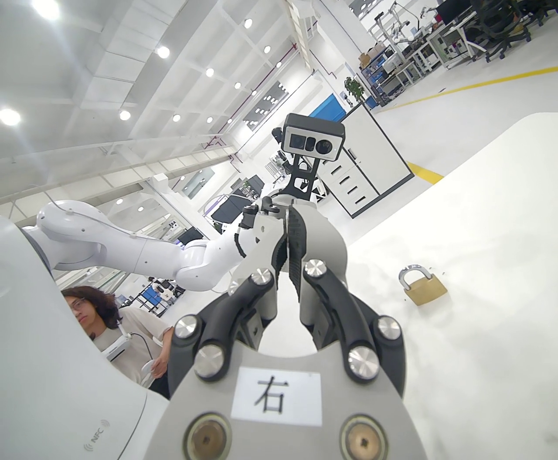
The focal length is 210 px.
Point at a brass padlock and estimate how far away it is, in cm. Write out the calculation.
Pixel: (424, 291)
Opposite edges: (407, 295), (432, 274)
Size in the image = √((432 − 407)² + (295 − 274)²) = 33 px
Actual size ≈ 4.2 cm
Depth = focal length × actual size / size in the image = 210 × 4.2 / 33 = 26.7 cm
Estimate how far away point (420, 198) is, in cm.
45.7
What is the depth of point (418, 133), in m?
2.709
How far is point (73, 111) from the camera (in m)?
2.850
